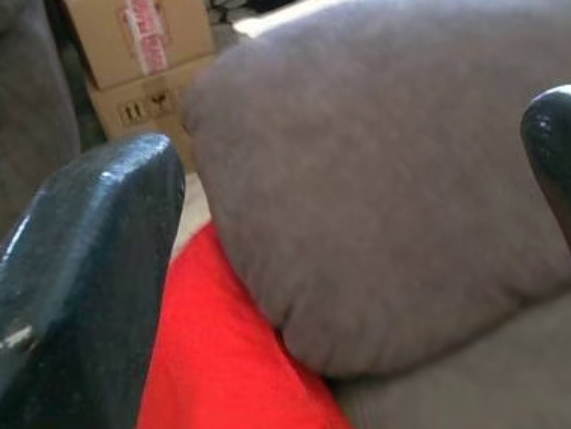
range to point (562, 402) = 361 millimeters
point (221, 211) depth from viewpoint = 405 millimeters
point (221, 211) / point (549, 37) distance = 257 millimeters
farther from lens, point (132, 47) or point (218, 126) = point (132, 47)
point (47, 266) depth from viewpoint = 62 millimeters
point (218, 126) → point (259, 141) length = 38 millimeters
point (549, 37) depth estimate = 416 millimeters
